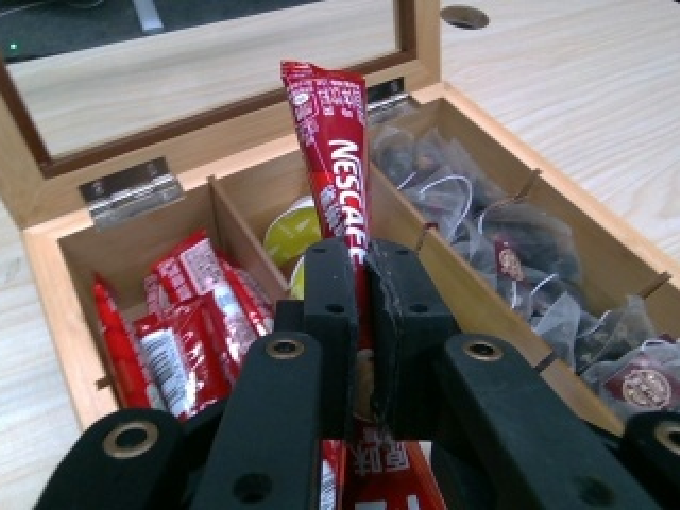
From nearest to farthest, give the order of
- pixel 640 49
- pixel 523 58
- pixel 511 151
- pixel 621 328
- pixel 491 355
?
pixel 491 355 → pixel 621 328 → pixel 511 151 → pixel 523 58 → pixel 640 49

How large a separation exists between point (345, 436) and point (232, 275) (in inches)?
4.36

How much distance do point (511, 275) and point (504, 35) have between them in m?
0.36

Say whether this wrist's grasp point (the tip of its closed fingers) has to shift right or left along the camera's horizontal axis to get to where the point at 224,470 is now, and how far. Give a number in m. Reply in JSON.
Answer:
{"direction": "left", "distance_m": 0.016}

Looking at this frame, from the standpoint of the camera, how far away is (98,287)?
148 mm

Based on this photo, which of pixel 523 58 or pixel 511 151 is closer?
pixel 511 151

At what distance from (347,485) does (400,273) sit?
42 mm

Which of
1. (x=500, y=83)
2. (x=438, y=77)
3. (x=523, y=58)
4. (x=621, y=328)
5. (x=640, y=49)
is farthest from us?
(x=640, y=49)

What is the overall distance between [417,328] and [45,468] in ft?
0.65

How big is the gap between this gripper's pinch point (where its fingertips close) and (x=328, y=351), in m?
0.04

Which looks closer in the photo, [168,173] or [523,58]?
[168,173]

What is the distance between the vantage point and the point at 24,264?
0.25 m

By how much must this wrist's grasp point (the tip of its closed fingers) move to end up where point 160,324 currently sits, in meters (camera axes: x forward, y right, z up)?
(0.047, -0.068, -0.017)

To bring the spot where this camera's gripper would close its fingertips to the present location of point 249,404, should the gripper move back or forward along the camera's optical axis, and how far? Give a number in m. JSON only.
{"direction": "back", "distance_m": 0.055}

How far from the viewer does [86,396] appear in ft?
0.47

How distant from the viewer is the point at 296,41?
425mm

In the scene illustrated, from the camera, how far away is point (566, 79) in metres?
0.42

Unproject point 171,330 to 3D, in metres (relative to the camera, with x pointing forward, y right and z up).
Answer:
(0.159, -0.059, -0.026)

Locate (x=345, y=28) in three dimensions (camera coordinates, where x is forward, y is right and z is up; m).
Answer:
(0.447, 0.005, 0.219)

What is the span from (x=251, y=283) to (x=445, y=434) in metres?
0.12

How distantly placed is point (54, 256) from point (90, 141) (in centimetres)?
5.2

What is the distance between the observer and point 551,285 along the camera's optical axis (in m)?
0.22

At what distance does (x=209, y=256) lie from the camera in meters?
0.18

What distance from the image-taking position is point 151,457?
0.05m

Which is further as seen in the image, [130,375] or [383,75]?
[383,75]

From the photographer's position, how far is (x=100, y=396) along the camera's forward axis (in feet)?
0.47

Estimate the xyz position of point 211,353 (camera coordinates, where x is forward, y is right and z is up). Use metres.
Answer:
(0.157, -0.044, -0.034)
